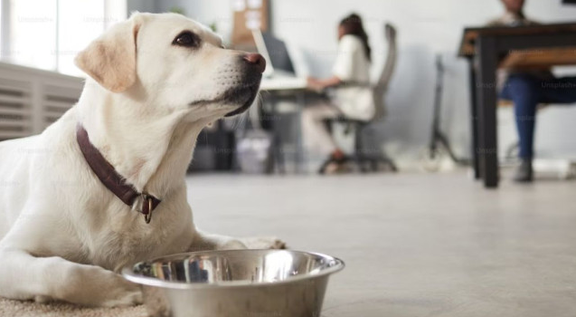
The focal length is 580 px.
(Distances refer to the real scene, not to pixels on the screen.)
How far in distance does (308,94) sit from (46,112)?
3.42m

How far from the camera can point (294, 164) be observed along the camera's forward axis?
7273 millimetres

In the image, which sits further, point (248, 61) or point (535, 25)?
point (535, 25)

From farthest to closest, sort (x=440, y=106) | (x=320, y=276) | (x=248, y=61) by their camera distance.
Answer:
(x=440, y=106)
(x=248, y=61)
(x=320, y=276)

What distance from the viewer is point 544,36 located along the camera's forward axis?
128 inches

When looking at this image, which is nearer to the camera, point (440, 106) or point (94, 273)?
point (94, 273)

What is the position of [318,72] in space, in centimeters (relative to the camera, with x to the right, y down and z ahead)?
(39, -109, 741)

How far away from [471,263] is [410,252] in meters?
0.21

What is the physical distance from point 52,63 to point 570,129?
5501 millimetres

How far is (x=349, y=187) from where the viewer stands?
4162 mm

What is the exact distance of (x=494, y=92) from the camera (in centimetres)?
335

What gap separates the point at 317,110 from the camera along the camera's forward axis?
6.33 metres

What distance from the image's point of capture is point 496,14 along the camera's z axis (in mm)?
6908

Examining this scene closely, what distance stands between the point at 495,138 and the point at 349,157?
124 inches

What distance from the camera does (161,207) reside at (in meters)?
1.20

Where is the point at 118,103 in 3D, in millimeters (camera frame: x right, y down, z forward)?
(-346, -111, 1184)

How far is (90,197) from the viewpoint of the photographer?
113cm

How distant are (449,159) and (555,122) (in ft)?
4.26

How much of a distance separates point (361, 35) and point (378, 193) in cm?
297

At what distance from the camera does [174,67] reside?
3.92 feet

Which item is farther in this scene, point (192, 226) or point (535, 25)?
point (535, 25)

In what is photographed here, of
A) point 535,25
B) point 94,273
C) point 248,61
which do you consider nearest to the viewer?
point 94,273

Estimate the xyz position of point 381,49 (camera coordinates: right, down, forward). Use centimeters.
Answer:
(117, -136, 723)
